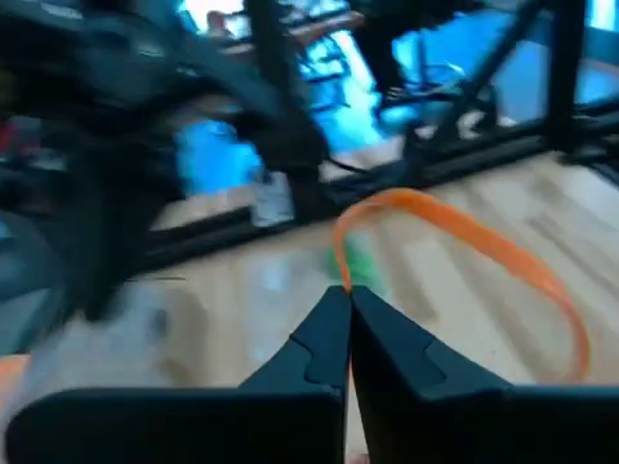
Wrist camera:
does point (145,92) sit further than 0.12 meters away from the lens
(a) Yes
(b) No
(a)

